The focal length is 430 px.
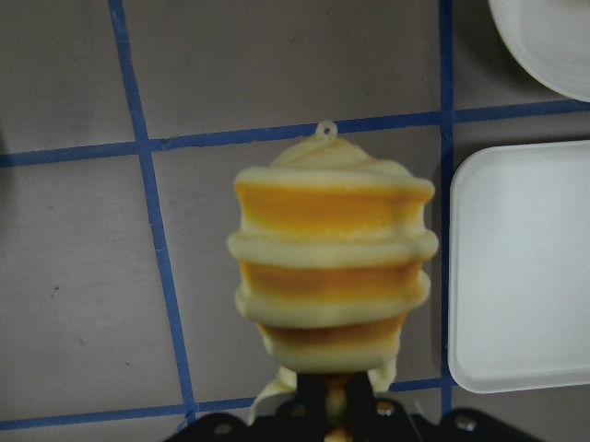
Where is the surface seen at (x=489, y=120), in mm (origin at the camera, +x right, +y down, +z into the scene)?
(152, -80, 338)

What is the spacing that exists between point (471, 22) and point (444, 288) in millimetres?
215

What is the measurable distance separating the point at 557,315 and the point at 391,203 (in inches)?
13.64

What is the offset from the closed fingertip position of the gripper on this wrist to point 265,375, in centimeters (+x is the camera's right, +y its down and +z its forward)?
(-4.1, 8.3, 22.9)

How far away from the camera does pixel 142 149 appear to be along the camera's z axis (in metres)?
0.334

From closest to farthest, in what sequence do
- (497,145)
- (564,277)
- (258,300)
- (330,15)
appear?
(258,300)
(330,15)
(497,145)
(564,277)

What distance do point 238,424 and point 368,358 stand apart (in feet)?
0.141

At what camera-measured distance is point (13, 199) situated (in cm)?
33.9

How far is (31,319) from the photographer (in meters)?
0.366

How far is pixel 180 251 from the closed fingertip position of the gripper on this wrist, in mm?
226

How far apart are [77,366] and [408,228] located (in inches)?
14.39

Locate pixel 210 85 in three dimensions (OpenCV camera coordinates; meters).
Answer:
(-0.065, -0.103, 0.323)

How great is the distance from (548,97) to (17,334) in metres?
0.482

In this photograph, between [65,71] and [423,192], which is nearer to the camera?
[423,192]

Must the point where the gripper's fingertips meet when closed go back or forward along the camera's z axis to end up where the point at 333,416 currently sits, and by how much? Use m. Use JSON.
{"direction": "back", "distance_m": 0.025}

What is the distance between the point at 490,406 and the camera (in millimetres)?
407

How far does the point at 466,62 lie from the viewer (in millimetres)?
326

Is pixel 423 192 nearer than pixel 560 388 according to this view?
Yes

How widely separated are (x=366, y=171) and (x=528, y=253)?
30.7 cm

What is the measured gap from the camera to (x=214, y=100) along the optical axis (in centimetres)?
32.6

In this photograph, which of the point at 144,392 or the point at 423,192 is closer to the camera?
the point at 423,192

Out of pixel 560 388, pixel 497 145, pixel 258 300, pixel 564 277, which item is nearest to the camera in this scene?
pixel 258 300

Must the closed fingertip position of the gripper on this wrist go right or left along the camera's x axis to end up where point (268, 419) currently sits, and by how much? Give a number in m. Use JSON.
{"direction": "left", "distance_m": 0.019}

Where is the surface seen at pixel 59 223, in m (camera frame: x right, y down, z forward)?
(-0.192, 0.002, 0.346)

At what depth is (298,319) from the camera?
12.1cm

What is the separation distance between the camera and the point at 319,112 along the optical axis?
332 mm

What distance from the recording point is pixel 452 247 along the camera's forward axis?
1.190 feet
